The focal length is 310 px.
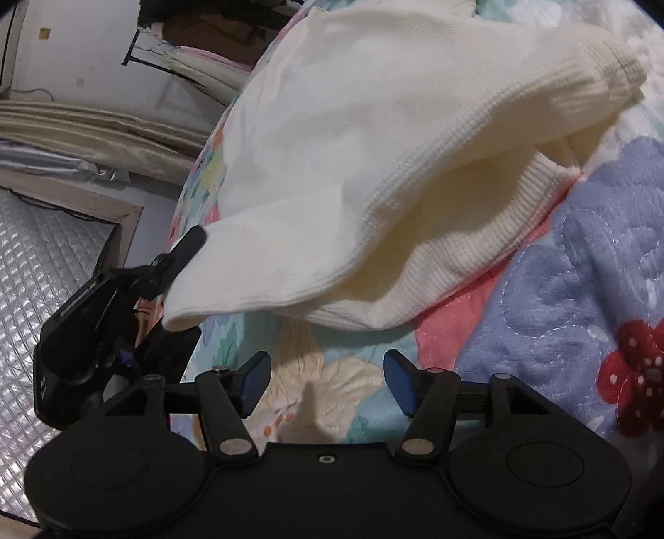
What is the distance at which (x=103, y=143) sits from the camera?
1088 millimetres

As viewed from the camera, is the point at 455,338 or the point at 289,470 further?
the point at 455,338

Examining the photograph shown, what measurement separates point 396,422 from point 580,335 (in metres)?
0.091

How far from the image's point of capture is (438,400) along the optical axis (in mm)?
75

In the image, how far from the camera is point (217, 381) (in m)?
0.088

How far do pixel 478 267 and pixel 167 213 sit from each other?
67.64 inches

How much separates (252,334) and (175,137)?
1513 mm

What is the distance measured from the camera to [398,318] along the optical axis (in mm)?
147

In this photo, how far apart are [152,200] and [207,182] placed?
1.064 meters

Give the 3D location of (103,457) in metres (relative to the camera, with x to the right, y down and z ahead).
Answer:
(-0.046, 0.035, 0.044)

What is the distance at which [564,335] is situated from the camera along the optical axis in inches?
3.38

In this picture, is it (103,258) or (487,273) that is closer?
(487,273)

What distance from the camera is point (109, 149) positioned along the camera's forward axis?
43.83 inches

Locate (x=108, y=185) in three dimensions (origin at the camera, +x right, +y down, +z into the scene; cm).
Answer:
(-118.1, -56.3, 130.9)

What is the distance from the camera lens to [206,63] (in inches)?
34.26

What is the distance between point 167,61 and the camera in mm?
833

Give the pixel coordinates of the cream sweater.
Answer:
(373, 165)
